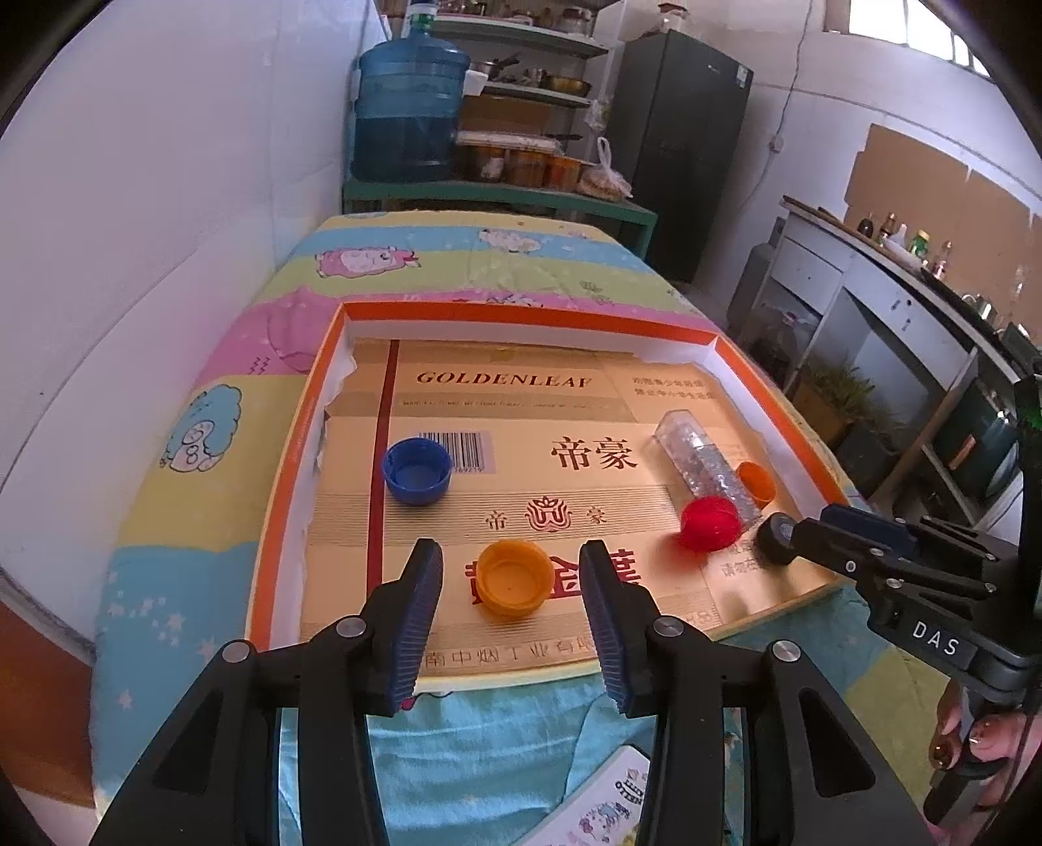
Ignore everything else; how wide is the orange cap seen at [515, 571]? [centimetres]
3.0 cm
Please work out how wide the blue cap seen at [417, 465] is. [centimetres]
3.1 cm
Camera distance of the red cap seen at [710, 524]? [centimetres]
17.0 cm
